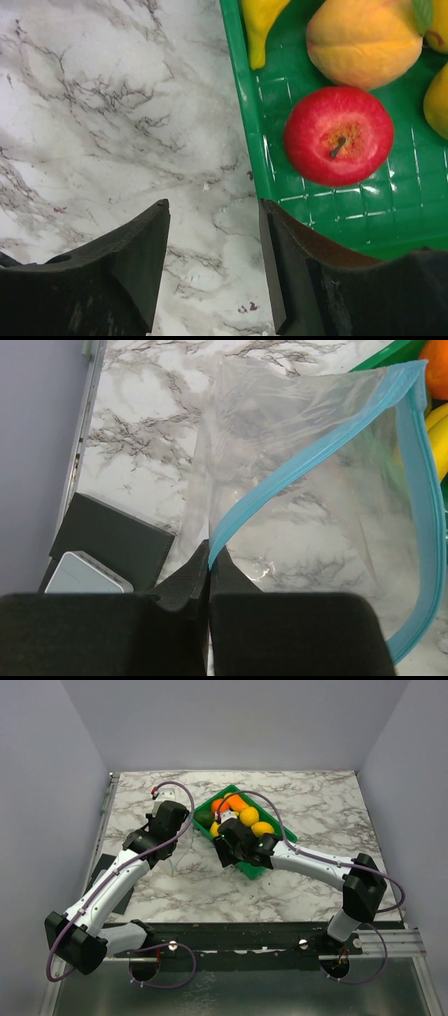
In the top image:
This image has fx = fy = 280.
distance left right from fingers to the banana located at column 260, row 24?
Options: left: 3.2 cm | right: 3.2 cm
right: 3.2 cm

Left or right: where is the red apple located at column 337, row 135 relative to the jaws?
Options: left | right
right

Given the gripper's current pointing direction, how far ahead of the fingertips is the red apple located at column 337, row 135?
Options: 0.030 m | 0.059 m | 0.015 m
0.059 m

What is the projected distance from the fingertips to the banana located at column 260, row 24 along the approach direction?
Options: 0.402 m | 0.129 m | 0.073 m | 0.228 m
0.129 m

